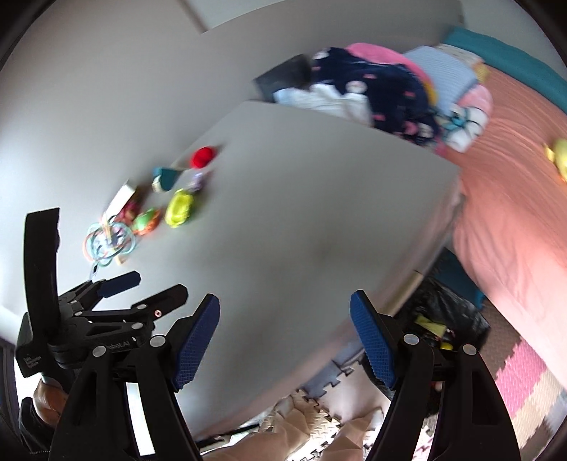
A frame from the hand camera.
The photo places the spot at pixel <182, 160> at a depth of 44 centimeters.
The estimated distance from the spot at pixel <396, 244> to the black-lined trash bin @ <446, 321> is 66 centimeters.
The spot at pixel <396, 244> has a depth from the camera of 18 centimeters.
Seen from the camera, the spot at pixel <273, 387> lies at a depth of 15 centimeters.
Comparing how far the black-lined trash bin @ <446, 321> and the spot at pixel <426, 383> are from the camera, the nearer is the spot at pixel <426, 383>.
